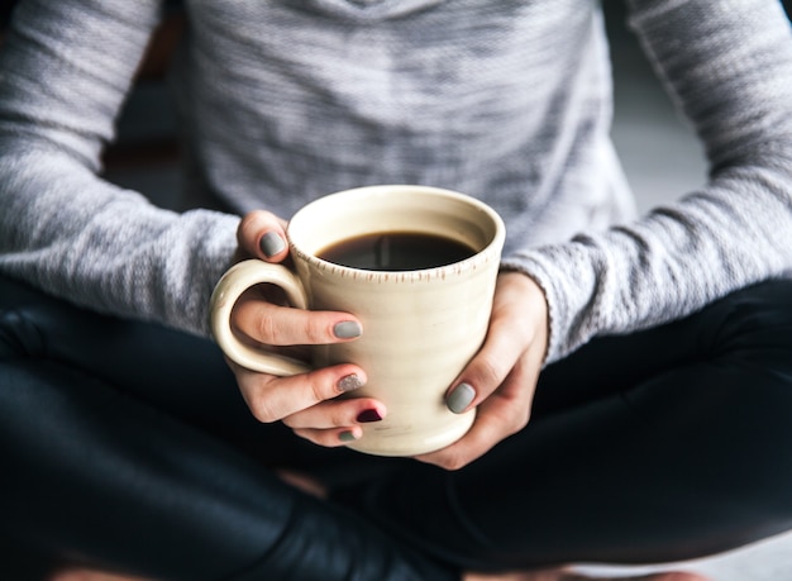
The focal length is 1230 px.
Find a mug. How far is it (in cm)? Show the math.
Position in the image: (387, 301)
Opposite edges: (329, 195), (458, 438)
Size in the image = sqrt((458 - 329)**2 + (438 - 195)**2) = 275 px
Actual size ~ 12.1 cm
Distance = focal length * actual size / size in the image = 1230 * 12.1 / 275 = 54.1 cm
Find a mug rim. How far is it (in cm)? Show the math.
Position in the image: (402, 275)
Opposite edges: (286, 234), (504, 237)
Size in the image = sqrt((504 - 286)**2 + (237 - 234)**2) = 218 px
Actual size ~ 9.0 cm
Distance = focal length * actual size / size in the image = 1230 * 9.0 / 218 = 50.8 cm
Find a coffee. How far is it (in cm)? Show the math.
Position in the image: (396, 251)
Opposite edges: (316, 253), (475, 249)
Size in the image = sqrt((475 - 316)**2 + (253 - 249)**2) = 159 px
Actual size ~ 7.2 cm
Distance = focal length * actual size / size in the image = 1230 * 7.2 / 159 = 55.7 cm
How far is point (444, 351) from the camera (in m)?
0.539
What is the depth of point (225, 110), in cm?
78.0
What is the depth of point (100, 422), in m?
0.644
